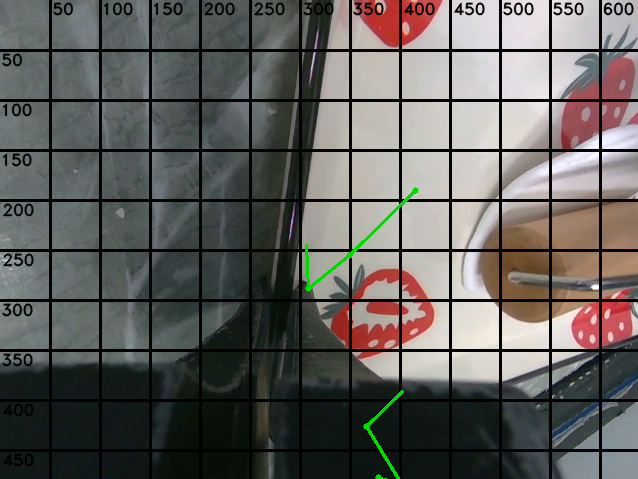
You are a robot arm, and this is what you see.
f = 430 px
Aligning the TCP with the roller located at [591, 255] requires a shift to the right.
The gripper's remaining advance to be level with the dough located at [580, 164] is 65mm.
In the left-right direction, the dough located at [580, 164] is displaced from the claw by 127mm to the right.
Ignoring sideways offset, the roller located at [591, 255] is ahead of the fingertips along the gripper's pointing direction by 26mm.
